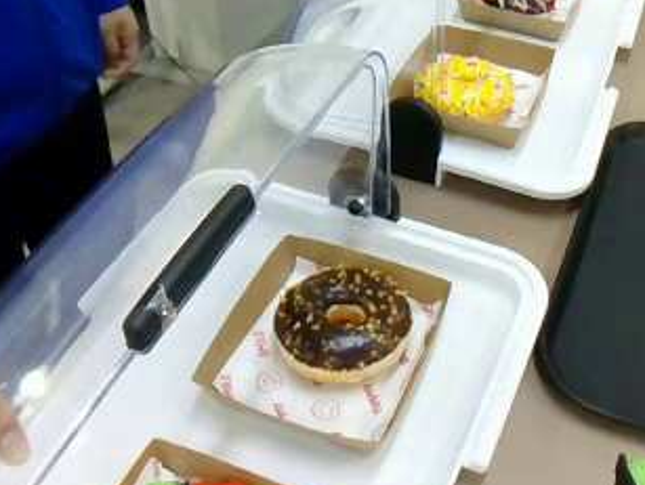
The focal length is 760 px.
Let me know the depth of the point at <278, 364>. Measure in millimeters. roughly 514 mm
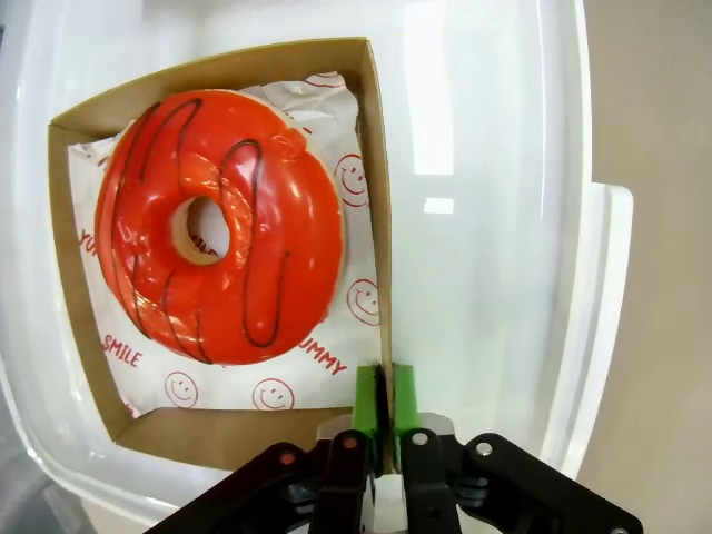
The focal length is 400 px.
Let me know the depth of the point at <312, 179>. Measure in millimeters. roughly 109 mm
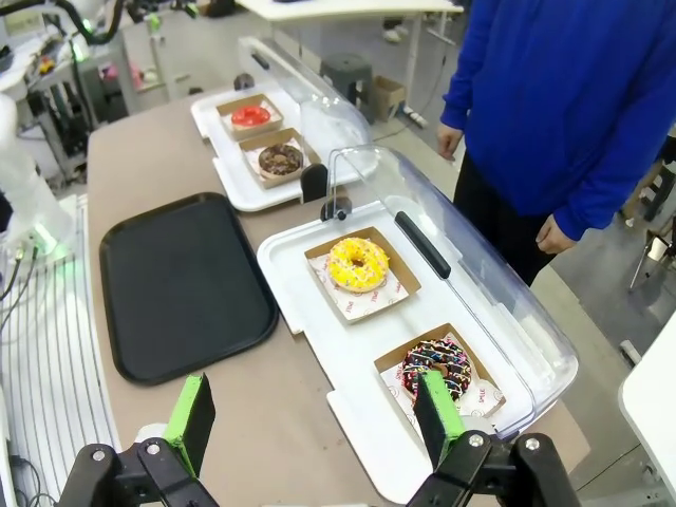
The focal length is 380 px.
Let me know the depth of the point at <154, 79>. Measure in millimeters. roughly 1902 mm
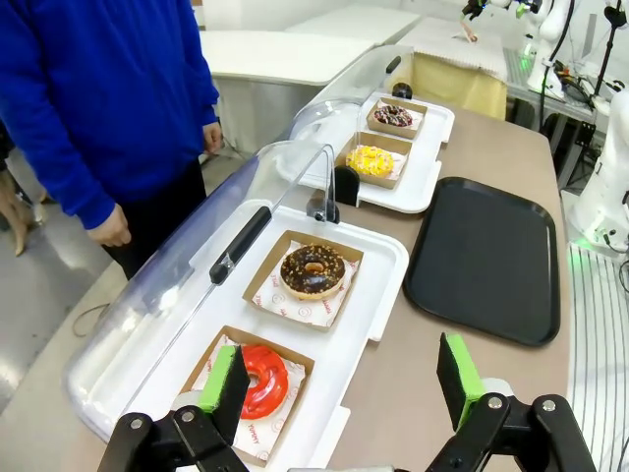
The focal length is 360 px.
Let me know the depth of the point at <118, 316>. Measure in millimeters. roughly 312 mm
